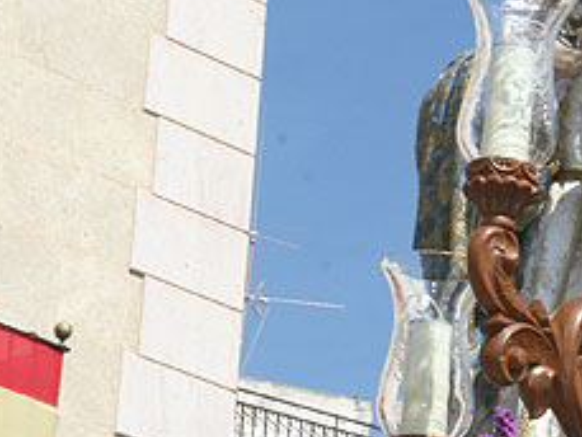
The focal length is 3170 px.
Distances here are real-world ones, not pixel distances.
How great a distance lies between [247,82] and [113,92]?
0.81m

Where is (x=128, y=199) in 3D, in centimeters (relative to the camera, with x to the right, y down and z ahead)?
(-61, -7, 1202)

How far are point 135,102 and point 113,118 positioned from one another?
152mm

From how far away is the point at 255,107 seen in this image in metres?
12.7

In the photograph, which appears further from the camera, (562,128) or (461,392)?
(562,128)

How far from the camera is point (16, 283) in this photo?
11504mm

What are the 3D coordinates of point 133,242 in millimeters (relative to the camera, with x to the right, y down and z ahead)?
(-592, 91, 11977)

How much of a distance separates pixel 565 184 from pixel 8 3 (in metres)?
5.53

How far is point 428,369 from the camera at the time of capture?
5.35 metres

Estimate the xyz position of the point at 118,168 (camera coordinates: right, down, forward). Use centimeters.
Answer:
(-65, -19, 1200)

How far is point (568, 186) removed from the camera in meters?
6.50

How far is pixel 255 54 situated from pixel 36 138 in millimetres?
1327

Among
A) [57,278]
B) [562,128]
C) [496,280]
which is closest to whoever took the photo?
[496,280]

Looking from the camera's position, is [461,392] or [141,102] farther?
[141,102]

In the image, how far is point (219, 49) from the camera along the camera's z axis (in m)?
12.6

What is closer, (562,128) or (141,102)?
(562,128)

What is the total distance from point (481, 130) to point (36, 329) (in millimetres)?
6204

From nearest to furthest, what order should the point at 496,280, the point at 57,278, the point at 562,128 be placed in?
the point at 496,280 < the point at 562,128 < the point at 57,278

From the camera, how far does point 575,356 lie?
17.3 feet

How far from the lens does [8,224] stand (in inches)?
455

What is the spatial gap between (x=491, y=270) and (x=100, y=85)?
6.82 m

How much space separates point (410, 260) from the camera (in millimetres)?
5443

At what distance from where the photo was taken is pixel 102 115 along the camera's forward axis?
11999 millimetres
